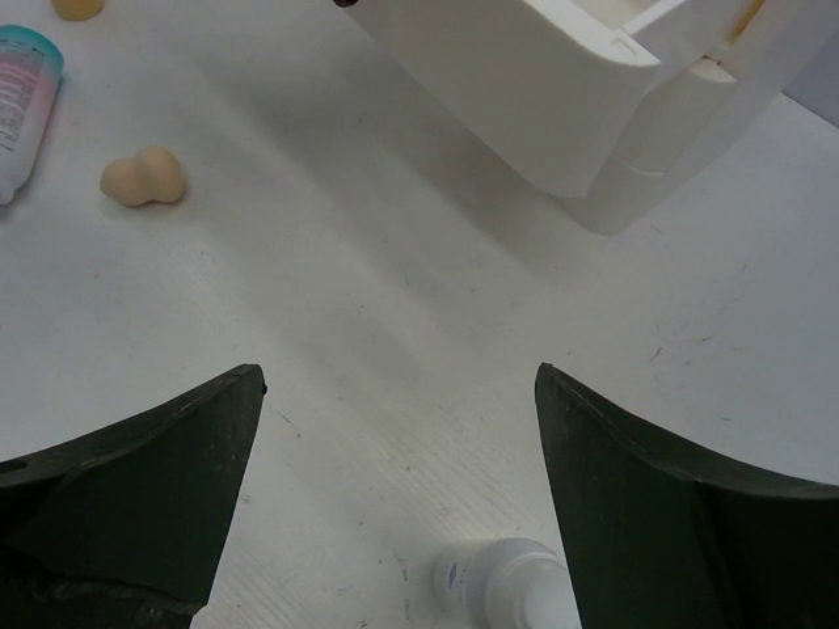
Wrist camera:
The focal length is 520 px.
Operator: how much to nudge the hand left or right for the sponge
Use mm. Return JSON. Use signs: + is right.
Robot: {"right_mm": -188}
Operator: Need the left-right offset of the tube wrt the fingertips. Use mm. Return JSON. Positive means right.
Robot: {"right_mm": -286}
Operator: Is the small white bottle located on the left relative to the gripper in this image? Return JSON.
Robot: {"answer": false}
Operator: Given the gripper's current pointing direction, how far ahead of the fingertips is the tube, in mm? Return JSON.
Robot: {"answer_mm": 283}
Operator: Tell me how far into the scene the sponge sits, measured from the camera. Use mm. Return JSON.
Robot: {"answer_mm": 357}
